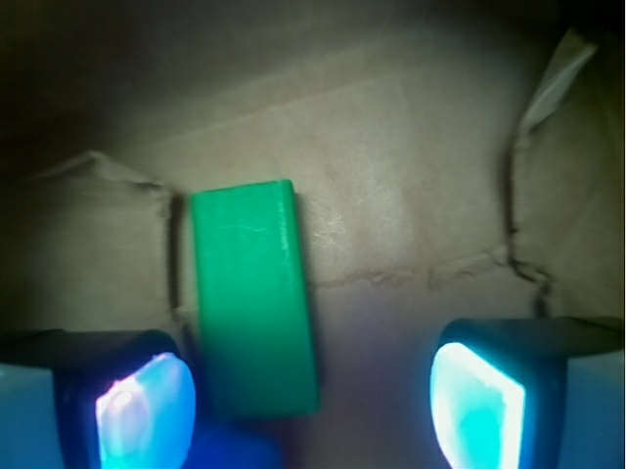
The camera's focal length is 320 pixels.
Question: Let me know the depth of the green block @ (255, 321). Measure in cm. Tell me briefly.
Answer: The green block @ (255, 321) is at a depth of 8.5 centimeters.

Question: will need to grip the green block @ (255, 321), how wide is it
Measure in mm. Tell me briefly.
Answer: The estimated width of the green block @ (255, 321) is 29 millimeters.

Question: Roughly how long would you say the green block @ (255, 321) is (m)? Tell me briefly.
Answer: The maximum extent of the green block @ (255, 321) is roughly 0.061 meters.

